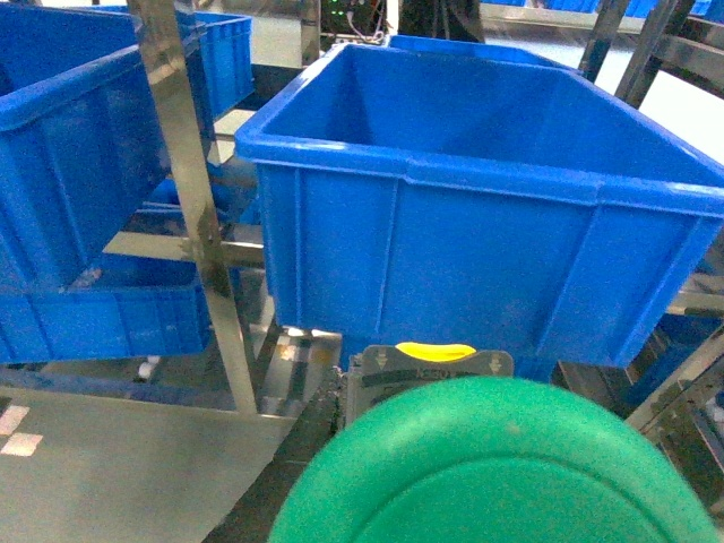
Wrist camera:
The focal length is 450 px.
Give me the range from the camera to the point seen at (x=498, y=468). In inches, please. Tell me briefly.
2.4 in from the camera.

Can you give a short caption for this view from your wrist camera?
Blue plastic bins around metal posts, with a rounded green object close to the camera.

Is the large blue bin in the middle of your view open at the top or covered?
It is open at the top.

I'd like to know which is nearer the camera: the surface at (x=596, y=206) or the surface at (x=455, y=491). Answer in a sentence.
The nearer one is the surface at (x=455, y=491).

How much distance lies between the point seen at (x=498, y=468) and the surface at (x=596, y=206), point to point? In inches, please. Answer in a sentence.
That's roughly 11.2 in.

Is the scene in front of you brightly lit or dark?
The scene is brightly lit.

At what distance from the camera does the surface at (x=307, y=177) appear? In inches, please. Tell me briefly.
Close to 12.1 in.

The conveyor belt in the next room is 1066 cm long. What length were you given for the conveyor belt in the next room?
The conveyor belt in the next room is 1066 cm long.

